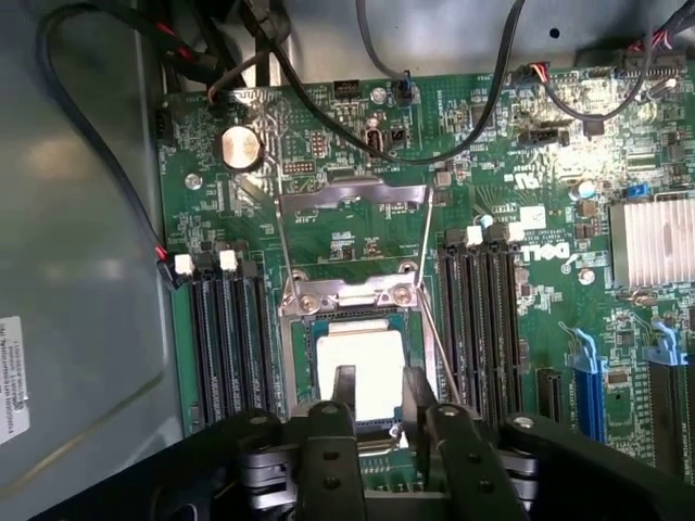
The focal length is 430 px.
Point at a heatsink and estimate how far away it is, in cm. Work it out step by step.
Pixel: (653, 233)
Edges: (652, 202), (656, 285)
Span in pixels = sqrt((656 - 652)**2 + (285 - 202)**2) = 83 px
Physical span ~ 4.1 cm
Depth = focal length * physical span / span in pixels = 430 * 4.1 / 83 = 21.2 cm
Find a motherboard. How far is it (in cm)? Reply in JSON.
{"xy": [546, 239], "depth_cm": 22.0}
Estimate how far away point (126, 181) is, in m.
0.175
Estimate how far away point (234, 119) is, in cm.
21.2
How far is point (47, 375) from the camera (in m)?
0.120
